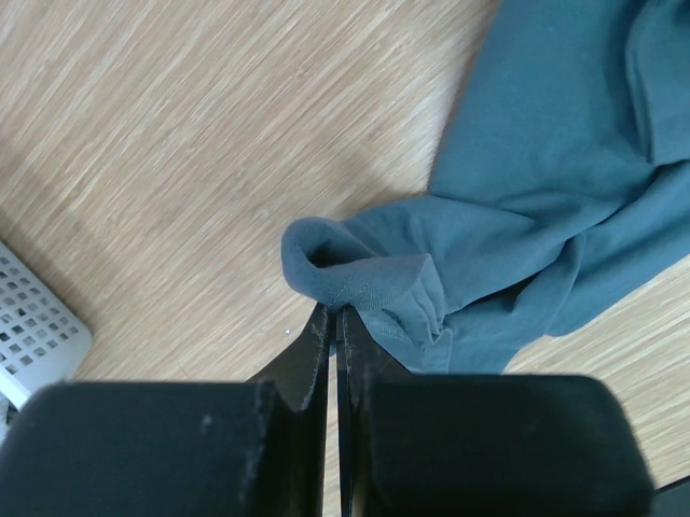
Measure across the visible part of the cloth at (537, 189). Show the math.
Real size: about 15.6 cm
Edge pixels: (457, 112), (638, 285)
Apparent size = sqrt((638 - 457)^2 + (285 - 112)^2) = 250 px
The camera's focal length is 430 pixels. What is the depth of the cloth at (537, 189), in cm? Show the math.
Depth = focal length * real size / apparent size = 430 * 15.6 / 250 = 26.8 cm
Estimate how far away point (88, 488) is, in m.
0.029
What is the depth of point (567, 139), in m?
0.256
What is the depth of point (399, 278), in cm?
17.8
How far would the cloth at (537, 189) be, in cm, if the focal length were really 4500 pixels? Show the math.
Depth = focal length * real size / apparent size = 4500 * 15.6 / 250 = 280.8 cm
